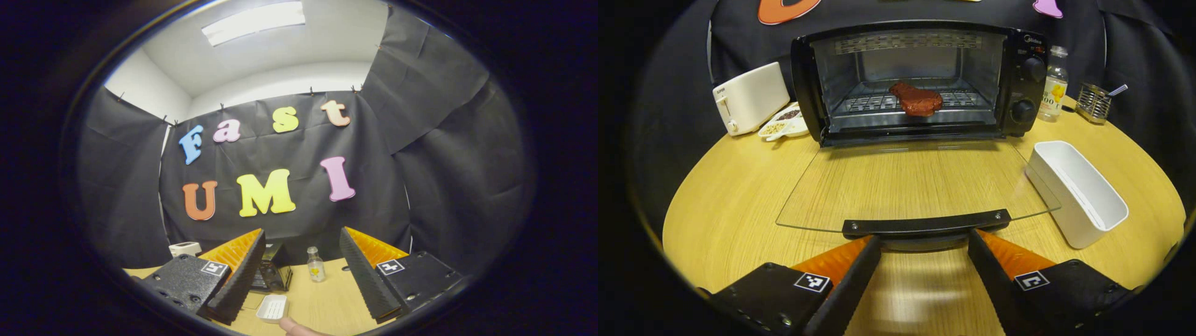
farther from camera: the point at column 762, row 179 than the black electric oven at column 914, row 78?
No
Find the distance between the point at column 1069, row 195 and the camera.
135 mm
If I'm looking through this camera, how far away is the point at column 908, row 284?
140 mm
distance camera the point at column 965, row 26
161 mm
